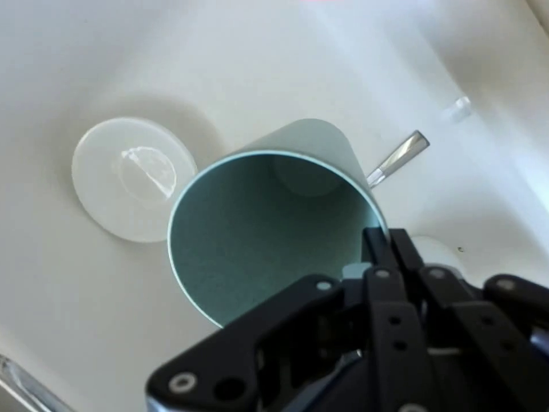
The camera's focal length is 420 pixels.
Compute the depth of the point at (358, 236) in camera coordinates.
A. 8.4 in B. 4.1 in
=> A
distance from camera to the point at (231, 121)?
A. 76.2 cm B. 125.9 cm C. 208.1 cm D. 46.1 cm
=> D
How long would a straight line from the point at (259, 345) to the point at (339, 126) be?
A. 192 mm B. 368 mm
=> B
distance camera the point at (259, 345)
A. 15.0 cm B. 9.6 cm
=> B
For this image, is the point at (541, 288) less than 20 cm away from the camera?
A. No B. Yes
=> B
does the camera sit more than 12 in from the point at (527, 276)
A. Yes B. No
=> A
